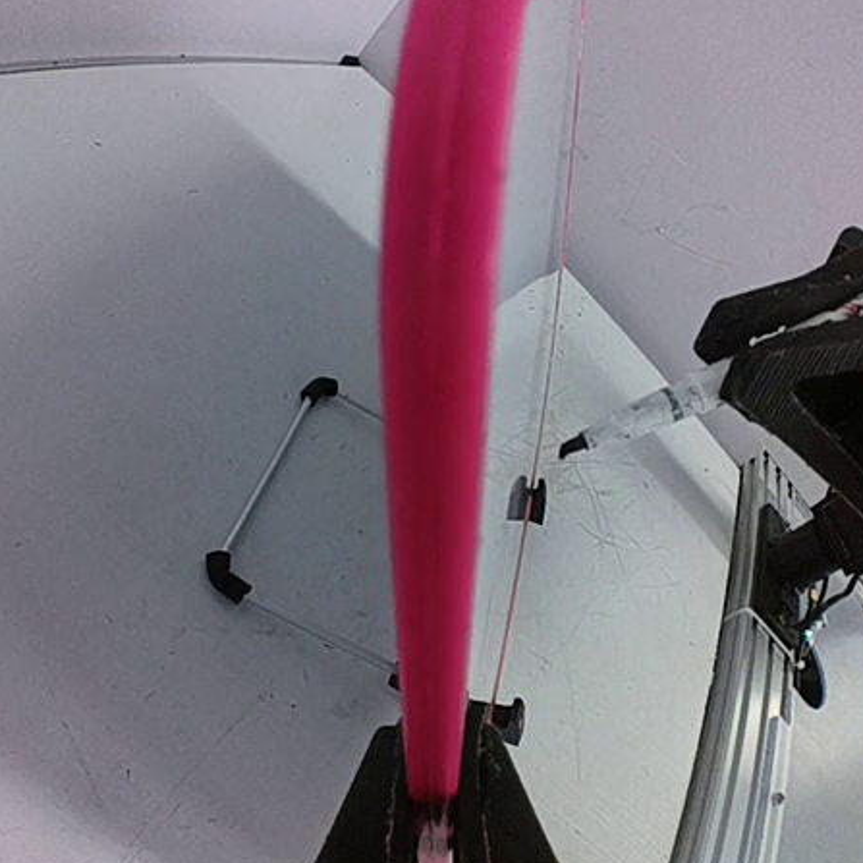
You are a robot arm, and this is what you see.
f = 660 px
Question: Euclidean distance, fingertips → the marker at pixel (692, 396) in centimetres? Tell me briefly.
Answer: It's 9.4 centimetres.

Question: Am I supposed to move up or down in my camera frame to point at the pink bar? Tell me briefly.
Answer: Up, toward the pink bar.

Question: Estimate the camera's range to the pink bar. (Unit: centimetres) Tell me briefly.
Answer: The depth is 4.0 centimetres.

